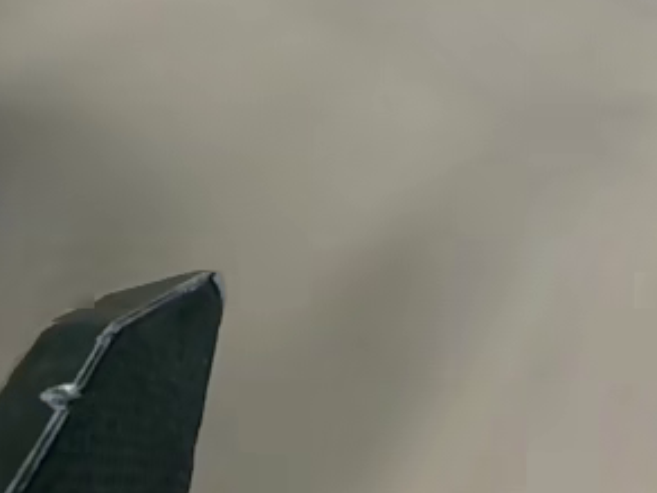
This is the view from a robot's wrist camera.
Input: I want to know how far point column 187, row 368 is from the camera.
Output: Maybe 93 mm.
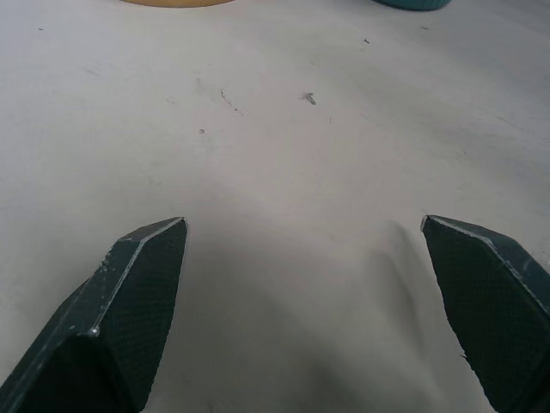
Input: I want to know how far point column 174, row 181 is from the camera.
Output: Maybe 121 mm.
